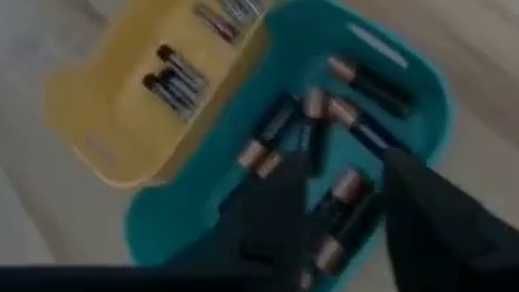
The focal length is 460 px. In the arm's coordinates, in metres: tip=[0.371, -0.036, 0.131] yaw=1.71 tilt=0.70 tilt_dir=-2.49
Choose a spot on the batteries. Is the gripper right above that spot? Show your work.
Batteries: at (346, 188)
Where the gripper would land: (416, 185)
Gap right in the picture ≈ -0.034 m
Gap up in the picture ≈ -0.001 m
Picture right, in the arm's axes = (cos(yaw), sin(yaw)) = (cos(1.71), sin(1.71)) = (-0.139, 0.990)
Picture up, in the arm's axes = (-sin(yaw), cos(yaw)) = (-0.990, -0.139)
Move = gap right × picture right + gap up × picture up = -0.034 × (-0.139, 0.990) + (-0.001) × (-0.990, -0.139) = (0.006, -0.034) m
Goal = tip + move = (0.371, -0.036) + (0.006, -0.034) = (0.377, -0.070) m
Length of the move = √(0.006² + (-0.034)²) = 0.035 m
Lined up (within 0.02 m)? 0.035 ≥ 0.02, so no
